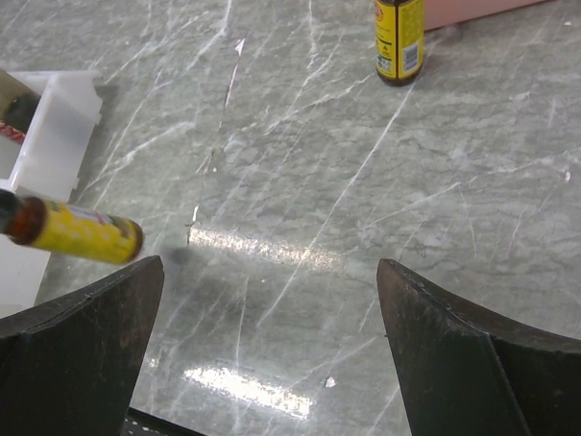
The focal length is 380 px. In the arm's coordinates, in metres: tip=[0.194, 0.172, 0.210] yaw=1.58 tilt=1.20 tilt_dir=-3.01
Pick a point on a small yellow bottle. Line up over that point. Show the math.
Small yellow bottle: at (399, 10)
Going straight down, the gripper lands at: (350, 308)
Error right in the picture ≈ 0.066 m
Error up in the picture ≈ 0.218 m
Picture right, in the arm's axes = (cos(yaw), sin(yaw)) = (cos(1.58), sin(1.58)) = (-0.009, 1.000)
Picture up, in the arm's axes = (-sin(yaw), cos(yaw)) = (-1.000, -0.009)
Move = error right · picture right + error up · picture up = 0.066 · (-0.009, 1.000) + 0.218 · (-1.000, -0.009) = (-0.219, 0.064) m
New position = tip + move = (0.194, 0.172) + (-0.219, 0.064) = (-0.025, 0.236) m
Length of the move = √((-0.219)² + 0.064²) = 0.228 m
Lined up already (within 0.02 m)? 0.228 ≥ 0.02, so no
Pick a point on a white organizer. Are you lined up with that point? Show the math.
White organizer: at (6, 271)
Going straight down, the gripper lands at: (350, 308)
Error right in the picture ≈ -0.352 m
Error up in the picture ≈ 0.042 m
Picture right, in the arm's axes = (cos(yaw), sin(yaw)) = (cos(1.58), sin(1.58)) = (-0.009, 1.000)
Picture up, in the arm's axes = (-sin(yaw), cos(yaw)) = (-1.000, -0.009)
Move = error right · picture right + error up · picture up = -0.352 · (-0.009, 1.000) + 0.042 · (-1.000, -0.009) = (-0.039, -0.352) m
New position = tip + move = (0.194, 0.172) + (-0.039, -0.352) = (0.155, -0.180) m
Length of the move = √((-0.039)² + (-0.352)²) = 0.354 m
Lined up (within 0.02 m)? 0.354 ≥ 0.02, so no
